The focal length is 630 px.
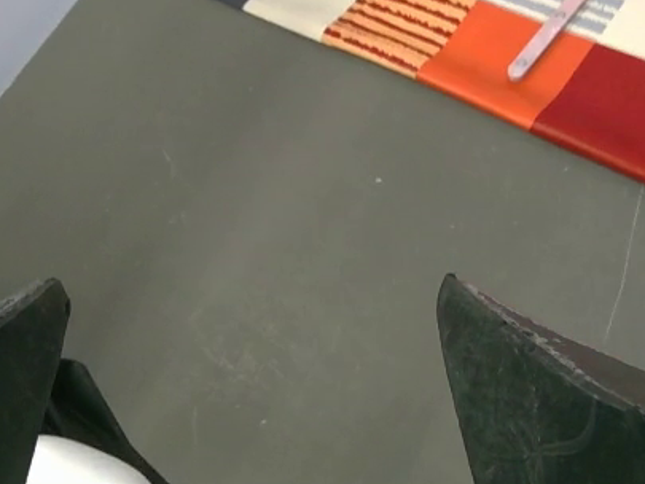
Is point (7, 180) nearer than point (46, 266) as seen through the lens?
No

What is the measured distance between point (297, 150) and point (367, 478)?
0.238 metres

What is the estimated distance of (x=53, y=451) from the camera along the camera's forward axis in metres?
0.176

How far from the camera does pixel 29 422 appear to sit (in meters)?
0.123

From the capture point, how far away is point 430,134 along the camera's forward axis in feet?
1.490

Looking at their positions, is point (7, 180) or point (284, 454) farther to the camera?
point (7, 180)

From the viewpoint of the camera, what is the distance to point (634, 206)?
397 mm

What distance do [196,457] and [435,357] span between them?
0.566 ft

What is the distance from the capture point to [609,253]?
1.286ft

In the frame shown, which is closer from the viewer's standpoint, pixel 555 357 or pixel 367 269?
pixel 555 357

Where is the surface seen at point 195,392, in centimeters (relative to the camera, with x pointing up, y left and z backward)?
(-10.5, 9.0, -43.8)

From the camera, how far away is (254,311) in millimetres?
446

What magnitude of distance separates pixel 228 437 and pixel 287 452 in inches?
1.69

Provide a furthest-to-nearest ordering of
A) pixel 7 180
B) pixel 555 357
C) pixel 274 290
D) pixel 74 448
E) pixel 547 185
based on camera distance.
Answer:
pixel 7 180 > pixel 274 290 > pixel 547 185 > pixel 74 448 > pixel 555 357

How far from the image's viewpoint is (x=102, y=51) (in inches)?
23.14

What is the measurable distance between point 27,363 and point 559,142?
377mm

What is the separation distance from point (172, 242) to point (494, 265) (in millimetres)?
240

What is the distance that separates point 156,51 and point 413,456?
411 millimetres

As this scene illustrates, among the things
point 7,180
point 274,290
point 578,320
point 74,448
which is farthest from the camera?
point 7,180

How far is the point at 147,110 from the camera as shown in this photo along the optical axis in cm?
54.4

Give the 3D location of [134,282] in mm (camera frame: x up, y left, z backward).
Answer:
(-32, 148, -484)

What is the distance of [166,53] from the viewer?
560 millimetres

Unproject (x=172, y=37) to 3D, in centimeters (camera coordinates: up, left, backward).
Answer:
(19.2, 14.0, -56.6)
